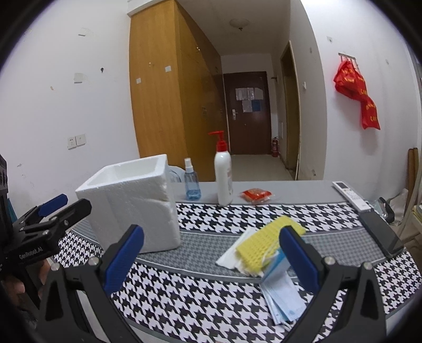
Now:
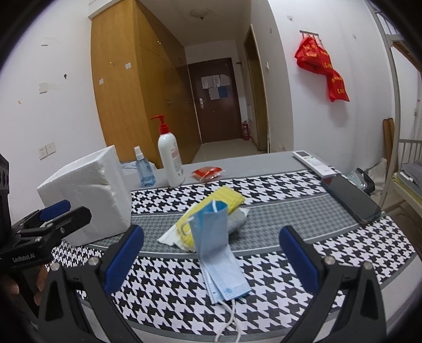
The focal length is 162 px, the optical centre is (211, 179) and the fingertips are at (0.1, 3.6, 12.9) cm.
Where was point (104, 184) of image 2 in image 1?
[164, 201]
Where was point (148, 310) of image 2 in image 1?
[209, 332]
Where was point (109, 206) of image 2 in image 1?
[164, 223]
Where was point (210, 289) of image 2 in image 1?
[273, 311]
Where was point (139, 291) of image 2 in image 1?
[198, 314]
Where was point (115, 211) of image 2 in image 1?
[171, 228]
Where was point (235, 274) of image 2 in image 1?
[295, 298]
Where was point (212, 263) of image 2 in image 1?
[274, 288]
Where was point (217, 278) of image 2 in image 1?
[280, 302]
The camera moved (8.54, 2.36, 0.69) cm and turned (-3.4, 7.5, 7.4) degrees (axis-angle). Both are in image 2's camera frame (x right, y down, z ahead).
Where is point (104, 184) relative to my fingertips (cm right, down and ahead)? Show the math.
In image 1: (164, 201)
Lens distortion: too large to triangulate
Estimated depth ≈ 25.0 cm
Right of the camera ≈ -19.5 cm
Down from the camera ≈ 1.0 cm
From the fingertips = (right, down, depth) - fingertips = (-19.5, 1.0, 25.0) - (0.1, 3.6, 12.9) = (-19.6, -2.6, 12.1) cm
Would the fingertips close on that exact spot? no
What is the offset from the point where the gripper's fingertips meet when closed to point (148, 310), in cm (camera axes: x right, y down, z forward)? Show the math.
In image 1: (209, 332)
Lens distortion: too large to triangulate
Estimated depth ≈ 14.5 cm
Right of the camera ≈ -8.2 cm
Down from the camera ≈ 16.9 cm
From the fingertips = (right, down, depth) - fingertips = (-8.2, 16.9, 14.5) - (0.1, 3.6, 12.9) = (-8.3, 13.3, 1.6) cm
Would the fingertips close on that exact spot? no
